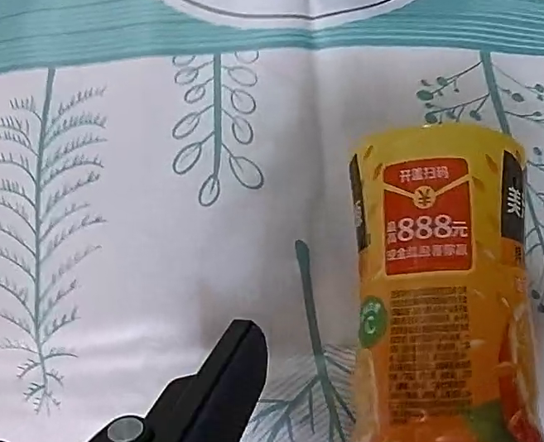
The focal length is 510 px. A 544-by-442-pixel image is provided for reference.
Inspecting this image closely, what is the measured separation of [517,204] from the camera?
0.469 ft

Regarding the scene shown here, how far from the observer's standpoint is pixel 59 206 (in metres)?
0.200

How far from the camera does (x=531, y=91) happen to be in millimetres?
217

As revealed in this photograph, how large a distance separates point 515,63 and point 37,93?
9.04 inches

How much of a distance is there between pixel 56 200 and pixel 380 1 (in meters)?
0.175

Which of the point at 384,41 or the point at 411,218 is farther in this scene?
the point at 384,41

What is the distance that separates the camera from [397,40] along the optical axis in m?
0.222

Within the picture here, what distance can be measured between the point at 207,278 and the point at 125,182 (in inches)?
2.05

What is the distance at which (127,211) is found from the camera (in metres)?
0.200

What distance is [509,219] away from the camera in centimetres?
14.0

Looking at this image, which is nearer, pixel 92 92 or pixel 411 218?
pixel 411 218

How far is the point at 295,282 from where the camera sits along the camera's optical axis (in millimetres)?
192

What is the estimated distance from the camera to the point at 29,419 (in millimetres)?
177

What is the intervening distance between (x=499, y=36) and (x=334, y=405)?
0.624ft

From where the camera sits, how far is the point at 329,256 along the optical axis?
19.5 centimetres

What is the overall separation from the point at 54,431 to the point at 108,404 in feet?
0.091

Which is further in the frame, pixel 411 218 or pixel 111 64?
pixel 111 64

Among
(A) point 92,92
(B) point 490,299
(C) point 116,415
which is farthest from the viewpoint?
(A) point 92,92

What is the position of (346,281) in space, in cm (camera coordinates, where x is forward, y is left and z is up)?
(19.2, -2.8, -2.3)

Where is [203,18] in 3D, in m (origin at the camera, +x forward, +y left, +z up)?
(0.225, 0.036, 0.092)

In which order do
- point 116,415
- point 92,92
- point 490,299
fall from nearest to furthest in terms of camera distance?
point 490,299 < point 116,415 < point 92,92

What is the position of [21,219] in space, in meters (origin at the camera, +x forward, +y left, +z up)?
(0.199, 0.108, -0.001)

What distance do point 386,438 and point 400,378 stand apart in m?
0.018
